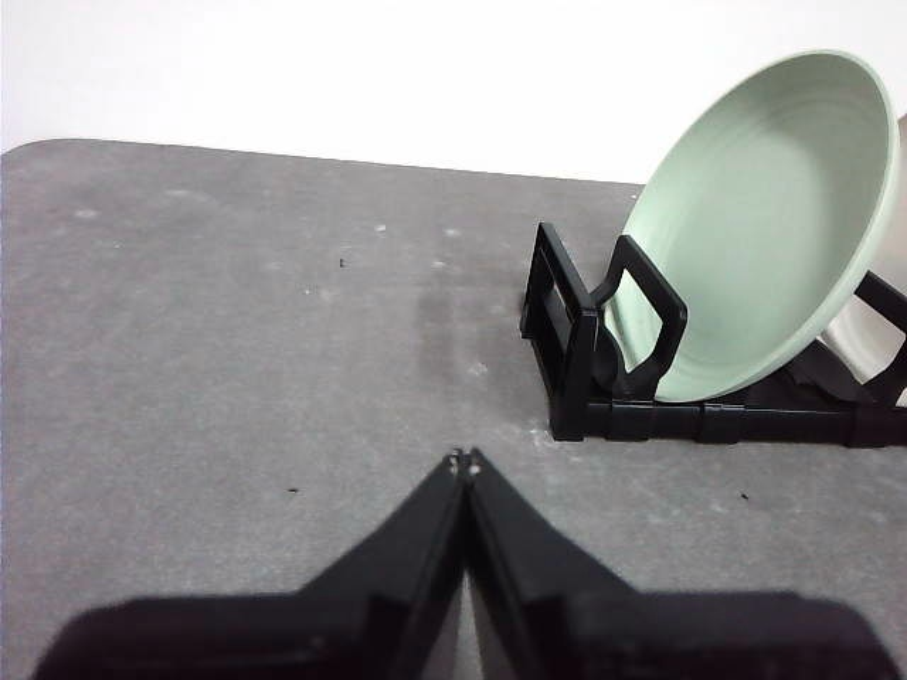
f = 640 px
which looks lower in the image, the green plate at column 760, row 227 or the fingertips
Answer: The fingertips.
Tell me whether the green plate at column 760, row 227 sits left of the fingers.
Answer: No.
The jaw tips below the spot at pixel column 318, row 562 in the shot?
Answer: No.
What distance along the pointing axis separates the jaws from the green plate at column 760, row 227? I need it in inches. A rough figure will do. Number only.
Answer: 10
